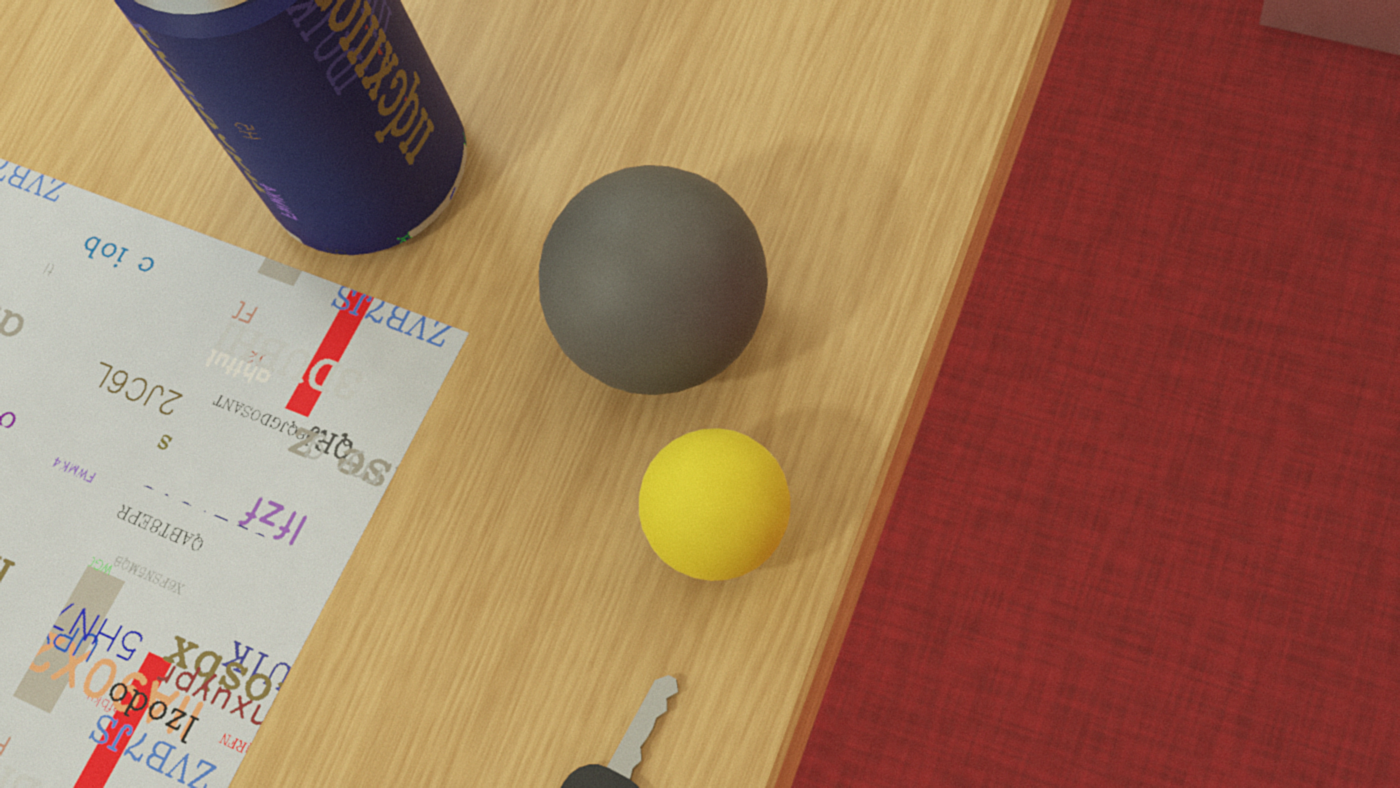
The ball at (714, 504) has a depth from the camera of 20 in.
